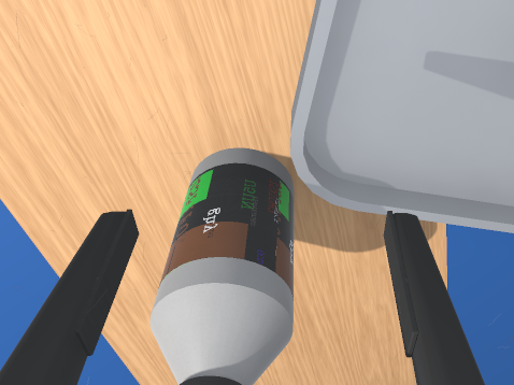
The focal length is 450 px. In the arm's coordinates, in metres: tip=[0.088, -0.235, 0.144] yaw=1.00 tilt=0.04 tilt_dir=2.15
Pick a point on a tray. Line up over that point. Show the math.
Tray: pixel (476, 52)
Where the gripper would land: (278, 17)
Error right in the picture ~ 0.103 m
Error up in the picture ~ -0.017 m
Picture right, in the arm's axes = (cos(yaw), sin(yaw)) = (cos(1.00), sin(1.00)) = (0.540, 0.841)
Picture up, in the arm's axes = (-sin(yaw), cos(yaw)) = (-0.841, 0.540)
Move = error right * picture right + error up * picture up = 0.103 * (0.540, 0.841) + (-0.017) * (-0.841, 0.540) = (0.070, 0.077) m
Goal = tip + move = (0.088, -0.235) + (0.070, 0.077) = (0.158, -0.158) m
Length of the move = sqrt(0.070**2 + 0.077**2) = 0.104 m
Already lined up (within 0.02 m)? 0.104 >= 0.02, so no
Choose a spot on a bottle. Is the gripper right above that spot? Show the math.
Bottle: pixel (229, 272)
Where the gripper would land: (278, 17)
Error right in the picture ~ -0.020 m
Error up in the picture ~ -0.082 m
Picture right, in the arm's axes = (cos(yaw), sin(yaw)) = (cos(1.00), sin(1.00)) = (0.540, 0.841)
Picture up, in the arm's axes = (-sin(yaw), cos(yaw)) = (-0.841, 0.540)
Move = error right * picture right + error up * picture up = -0.020 * (0.540, 0.841) + (-0.082) * (-0.841, 0.540) = (0.058, -0.061) m
Goal = tip + move = (0.088, -0.235) + (0.058, -0.061) = (0.146, -0.296) m
Length of the move = sqrt(0.058**2 + (-0.061)**2) = 0.084 m
Lined up (within 0.02 m)? 0.084 >= 0.02, so no
